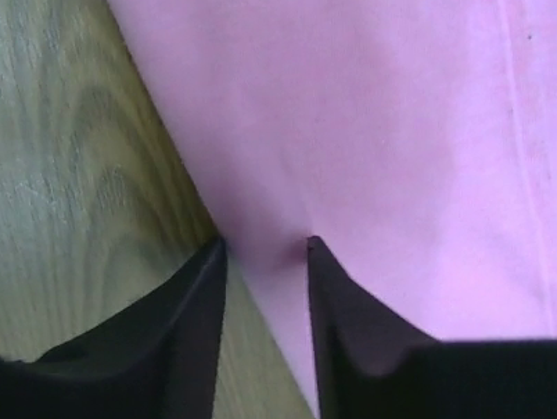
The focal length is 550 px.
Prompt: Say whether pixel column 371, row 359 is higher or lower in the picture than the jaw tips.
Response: lower

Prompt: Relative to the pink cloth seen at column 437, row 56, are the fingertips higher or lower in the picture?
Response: lower

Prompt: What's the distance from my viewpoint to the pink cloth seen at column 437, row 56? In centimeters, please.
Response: 14.1 cm

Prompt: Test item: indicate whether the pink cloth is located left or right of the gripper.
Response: right

